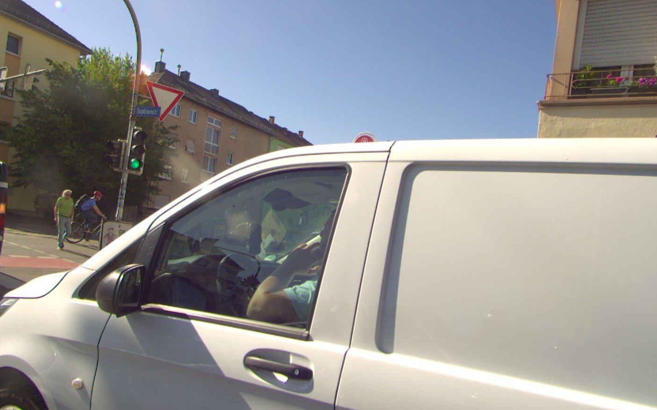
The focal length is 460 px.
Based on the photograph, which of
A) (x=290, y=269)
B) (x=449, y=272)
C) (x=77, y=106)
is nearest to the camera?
(x=449, y=272)

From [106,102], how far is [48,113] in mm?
3264

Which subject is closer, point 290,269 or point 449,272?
point 449,272

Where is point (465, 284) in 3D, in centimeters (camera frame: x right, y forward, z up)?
(44, 153, -25)

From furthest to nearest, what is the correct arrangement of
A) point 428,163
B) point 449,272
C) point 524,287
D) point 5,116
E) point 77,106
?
point 5,116
point 77,106
point 449,272
point 524,287
point 428,163

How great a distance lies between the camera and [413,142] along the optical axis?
1343 mm

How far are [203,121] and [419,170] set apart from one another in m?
45.7

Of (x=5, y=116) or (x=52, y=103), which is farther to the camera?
(x=5, y=116)

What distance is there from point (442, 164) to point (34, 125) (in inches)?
1184

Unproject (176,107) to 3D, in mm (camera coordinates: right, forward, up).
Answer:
(-3287, 9894, 2010)

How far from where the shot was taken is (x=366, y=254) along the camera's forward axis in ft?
4.78

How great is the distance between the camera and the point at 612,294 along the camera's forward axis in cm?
132

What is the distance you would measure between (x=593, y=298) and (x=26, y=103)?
1229 inches

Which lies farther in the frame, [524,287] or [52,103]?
[52,103]

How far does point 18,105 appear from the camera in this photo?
96.0 feet

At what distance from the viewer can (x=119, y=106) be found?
92.3 feet

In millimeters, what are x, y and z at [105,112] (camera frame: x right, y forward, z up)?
(-14027, 28492, 5609)

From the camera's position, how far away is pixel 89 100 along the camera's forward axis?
85.6 ft

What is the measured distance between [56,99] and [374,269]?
95.7ft

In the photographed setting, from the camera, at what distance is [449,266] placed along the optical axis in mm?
1548

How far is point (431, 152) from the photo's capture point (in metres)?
1.28

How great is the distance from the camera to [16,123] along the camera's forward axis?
29189 millimetres

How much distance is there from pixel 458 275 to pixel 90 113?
2829 centimetres
